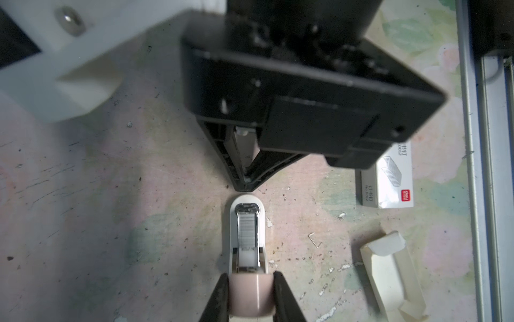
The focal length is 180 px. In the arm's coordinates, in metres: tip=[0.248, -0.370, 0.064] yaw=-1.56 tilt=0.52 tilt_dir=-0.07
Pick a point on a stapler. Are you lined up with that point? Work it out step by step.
Stapler: pixel (233, 223)
Spot straight below the gripper: (248, 279)
Error right in the image ≈ -0.009 m
Error up in the image ≈ 0.018 m
Image right, in the arm's axes = (cos(yaw), sin(yaw)) = (cos(-1.56), sin(-1.56)) = (0.011, -1.000)
Image up, in the arm's axes = (-sin(yaw), cos(yaw)) = (1.000, 0.011)
Move = error right × image right + error up × image up = -0.009 × (0.011, -1.000) + 0.018 × (1.000, 0.011) = (0.018, 0.009) m
Goal = tip + move = (0.248, -0.370) + (0.018, 0.009) = (0.266, -0.361) m
Distance to move = √(0.018² + 0.009²) = 0.02012 m
Lined up (within 0.02 m)? 0.02012 ≥ 0.02, so no
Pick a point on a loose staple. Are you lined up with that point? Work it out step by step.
Loose staple: pixel (314, 239)
Spot straight below the gripper: (248, 279)
Error right in the image ≈ 0.058 m
Error up in the image ≈ 0.002 m
Image right, in the arm's axes = (cos(yaw), sin(yaw)) = (cos(-1.56), sin(-1.56)) = (0.011, -1.000)
Image up, in the arm's axes = (-sin(yaw), cos(yaw)) = (1.000, 0.011)
Move = error right × image right + error up × image up = 0.058 × (0.011, -1.000) + 0.002 × (1.000, 0.011) = (0.003, -0.058) m
Goal = tip + move = (0.248, -0.370) + (0.003, -0.058) = (0.251, -0.428) m
Distance to move = √(0.003² + (-0.058)²) = 0.058 m
Lined up (within 0.02 m)? 0.058 ≥ 0.02, so no
